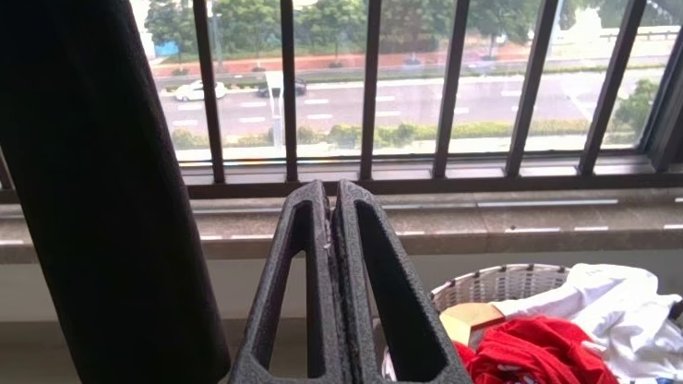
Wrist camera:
Q: Looking at this photo, what's the depth of the white garment at (617, 318)? Round it.
A: 77 centimetres
Q: Is it more than 50 centimetres from the camera to the spot at pixel (205, 102)? (Y/N)
A: Y
Q: Guess how far the spot at pixel (493, 255) is from the lens. Round it.
A: 104 centimetres
Q: Less than 50 centimetres from the camera: is that where the spot at pixel (17, 303) is? (Y/N)
A: N
Q: I'd like the distance from the camera to the spot at pixel (257, 128). Round it.
A: 103 centimetres
Q: Please report the distance between the lens and the spot at pixel (644, 34). Round it.
A: 100 centimetres
